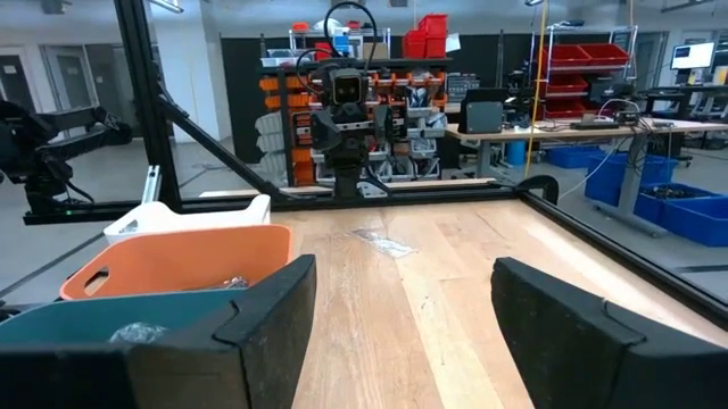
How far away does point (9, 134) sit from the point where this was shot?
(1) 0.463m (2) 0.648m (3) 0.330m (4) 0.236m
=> (2)
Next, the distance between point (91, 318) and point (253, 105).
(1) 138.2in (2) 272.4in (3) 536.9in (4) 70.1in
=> (1)
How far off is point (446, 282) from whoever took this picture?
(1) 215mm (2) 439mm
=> (2)
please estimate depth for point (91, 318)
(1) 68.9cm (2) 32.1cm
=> (2)
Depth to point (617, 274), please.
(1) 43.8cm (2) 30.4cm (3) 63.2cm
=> (1)
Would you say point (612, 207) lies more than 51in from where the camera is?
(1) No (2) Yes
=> (2)
